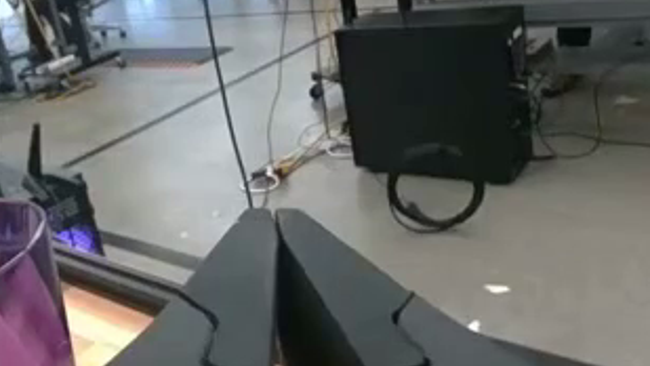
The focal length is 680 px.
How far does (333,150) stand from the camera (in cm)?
294.5

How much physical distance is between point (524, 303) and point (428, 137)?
846 millimetres

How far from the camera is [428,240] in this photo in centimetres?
224.0

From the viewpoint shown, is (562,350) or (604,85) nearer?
(562,350)

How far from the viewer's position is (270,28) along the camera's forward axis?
16.087 ft

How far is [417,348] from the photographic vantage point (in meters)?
0.068

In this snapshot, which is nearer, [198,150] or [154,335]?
[154,335]

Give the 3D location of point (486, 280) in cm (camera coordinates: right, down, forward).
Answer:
(43.7, 26.5, 202.3)

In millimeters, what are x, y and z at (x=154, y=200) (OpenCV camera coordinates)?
(-688, 72, 2691)

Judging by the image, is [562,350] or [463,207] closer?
[562,350]

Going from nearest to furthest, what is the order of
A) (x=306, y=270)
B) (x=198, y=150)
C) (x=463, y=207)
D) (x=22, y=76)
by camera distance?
(x=306, y=270)
(x=463, y=207)
(x=198, y=150)
(x=22, y=76)

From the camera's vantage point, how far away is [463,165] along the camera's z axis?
102.02 inches

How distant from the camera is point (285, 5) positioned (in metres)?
5.149

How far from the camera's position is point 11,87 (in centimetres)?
436.6

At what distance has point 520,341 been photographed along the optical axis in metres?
1.790

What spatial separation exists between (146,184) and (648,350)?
6.216ft

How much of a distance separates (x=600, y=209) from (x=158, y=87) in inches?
103.19

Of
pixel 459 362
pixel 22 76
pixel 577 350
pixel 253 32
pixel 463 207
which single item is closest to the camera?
pixel 459 362

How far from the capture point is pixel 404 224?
7.690 feet

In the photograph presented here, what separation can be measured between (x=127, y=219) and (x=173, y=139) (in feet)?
2.577

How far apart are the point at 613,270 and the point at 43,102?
333.3 centimetres

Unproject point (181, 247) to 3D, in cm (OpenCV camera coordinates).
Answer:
(-50.0, 22.1, 234.7)

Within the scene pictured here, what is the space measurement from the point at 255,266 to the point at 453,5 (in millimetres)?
2786
